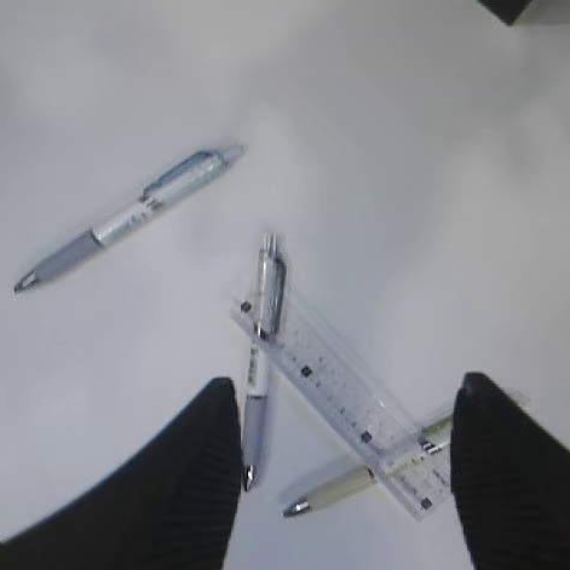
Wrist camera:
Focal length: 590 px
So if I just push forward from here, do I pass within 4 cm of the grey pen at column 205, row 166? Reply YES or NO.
NO

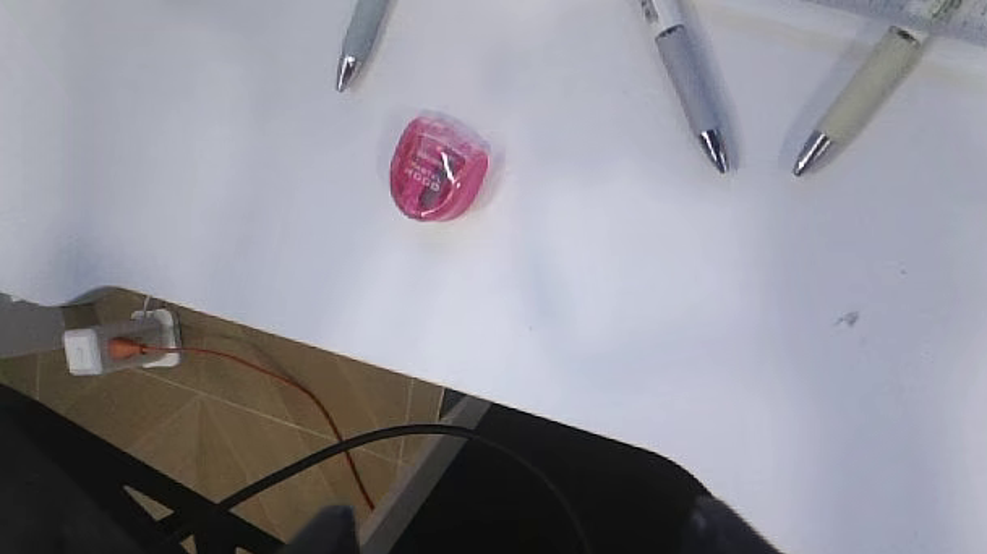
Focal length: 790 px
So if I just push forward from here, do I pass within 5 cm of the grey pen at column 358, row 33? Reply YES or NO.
NO

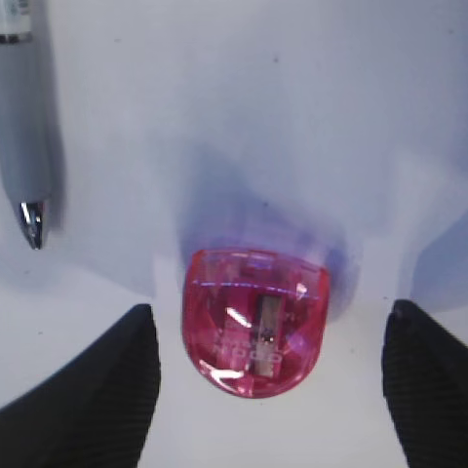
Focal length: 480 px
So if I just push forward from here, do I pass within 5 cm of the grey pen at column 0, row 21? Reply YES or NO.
NO

